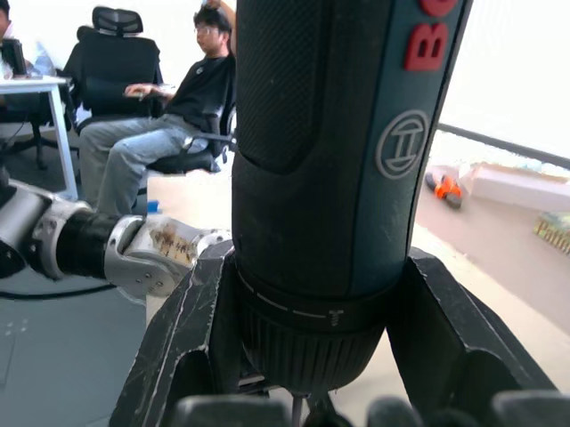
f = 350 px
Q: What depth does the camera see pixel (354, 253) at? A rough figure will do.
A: 63 millimeters
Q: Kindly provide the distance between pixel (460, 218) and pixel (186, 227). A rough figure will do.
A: 463 millimeters
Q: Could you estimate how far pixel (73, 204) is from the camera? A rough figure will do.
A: 299 millimeters
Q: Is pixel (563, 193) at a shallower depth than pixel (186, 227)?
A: nope
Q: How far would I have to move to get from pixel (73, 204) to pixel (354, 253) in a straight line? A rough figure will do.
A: 306 millimeters
